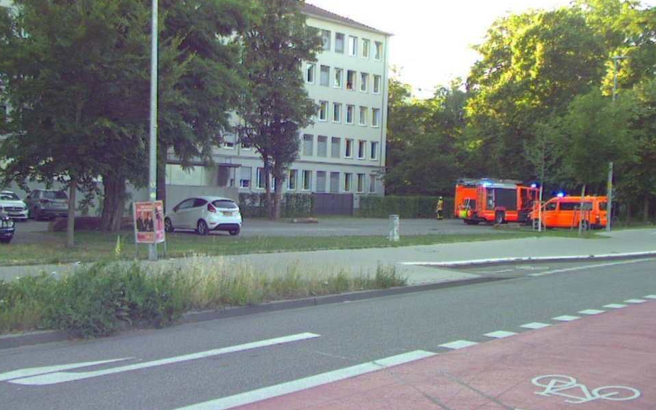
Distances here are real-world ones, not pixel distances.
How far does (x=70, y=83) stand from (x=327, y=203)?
120ft

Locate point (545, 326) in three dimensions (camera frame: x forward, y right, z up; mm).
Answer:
(9221, 2682, -1479)

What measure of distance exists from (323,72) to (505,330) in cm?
5703

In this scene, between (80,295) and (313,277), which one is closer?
(80,295)

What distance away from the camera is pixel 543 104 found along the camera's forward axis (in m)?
63.1

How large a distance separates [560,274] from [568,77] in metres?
48.2

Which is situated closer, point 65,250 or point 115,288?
point 115,288

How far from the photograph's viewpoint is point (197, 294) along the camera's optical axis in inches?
368

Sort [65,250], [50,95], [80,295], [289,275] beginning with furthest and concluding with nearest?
1. [50,95]
2. [65,250]
3. [289,275]
4. [80,295]

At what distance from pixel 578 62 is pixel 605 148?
34.0 meters

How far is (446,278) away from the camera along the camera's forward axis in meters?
14.2

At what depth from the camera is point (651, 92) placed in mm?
50114

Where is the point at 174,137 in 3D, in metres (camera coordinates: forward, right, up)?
(22.59, -5.22, 2.21)

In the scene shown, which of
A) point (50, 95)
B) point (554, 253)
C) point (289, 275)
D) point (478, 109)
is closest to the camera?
point (289, 275)

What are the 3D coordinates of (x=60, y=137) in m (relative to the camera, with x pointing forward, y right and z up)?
(14.92, -6.19, 1.52)

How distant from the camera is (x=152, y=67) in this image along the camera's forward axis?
46.0 ft

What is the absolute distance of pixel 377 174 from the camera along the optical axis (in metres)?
70.2

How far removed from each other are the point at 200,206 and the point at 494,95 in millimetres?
44670

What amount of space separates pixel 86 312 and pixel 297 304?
3756mm

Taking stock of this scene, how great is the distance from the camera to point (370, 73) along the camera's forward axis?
226 feet

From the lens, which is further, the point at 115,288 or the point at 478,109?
the point at 478,109

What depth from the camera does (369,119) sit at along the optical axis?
68.8 meters

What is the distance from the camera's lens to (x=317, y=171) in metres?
64.1
